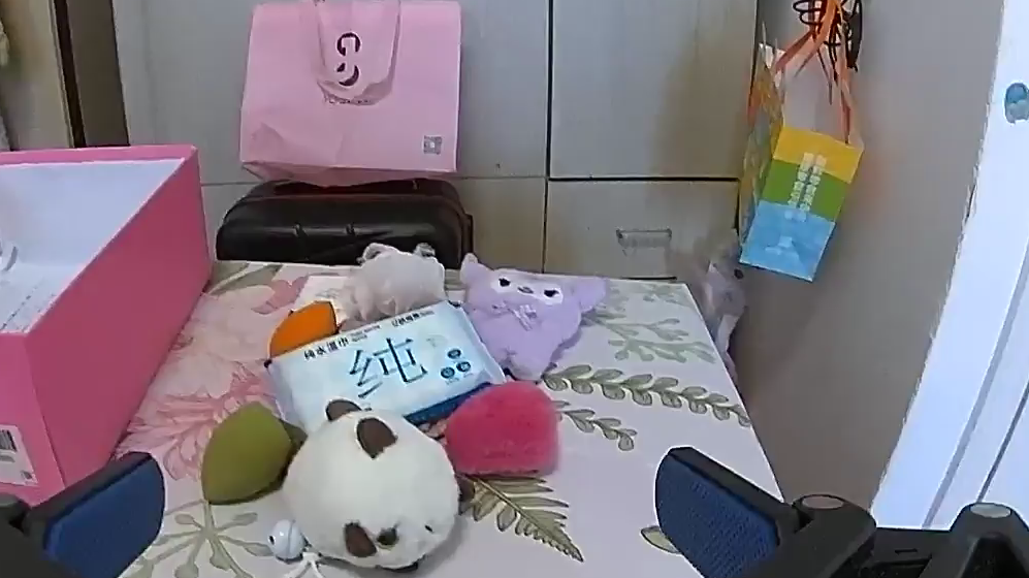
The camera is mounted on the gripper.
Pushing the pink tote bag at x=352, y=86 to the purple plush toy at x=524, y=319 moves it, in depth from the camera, closer
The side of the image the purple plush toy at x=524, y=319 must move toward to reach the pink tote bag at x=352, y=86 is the left.
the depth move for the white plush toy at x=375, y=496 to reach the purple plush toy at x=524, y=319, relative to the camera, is farther
